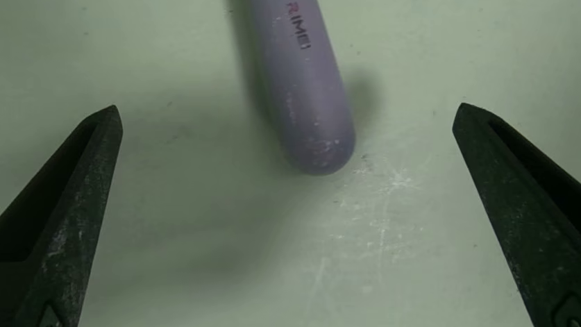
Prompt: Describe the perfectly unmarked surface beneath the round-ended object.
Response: The surface isn't unmarked; it has visible scratches near the object's rounded end.

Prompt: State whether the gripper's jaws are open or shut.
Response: Open

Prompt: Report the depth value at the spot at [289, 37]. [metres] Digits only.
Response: 0.127

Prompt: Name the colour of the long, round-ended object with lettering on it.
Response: The long, round-ended object is purple.

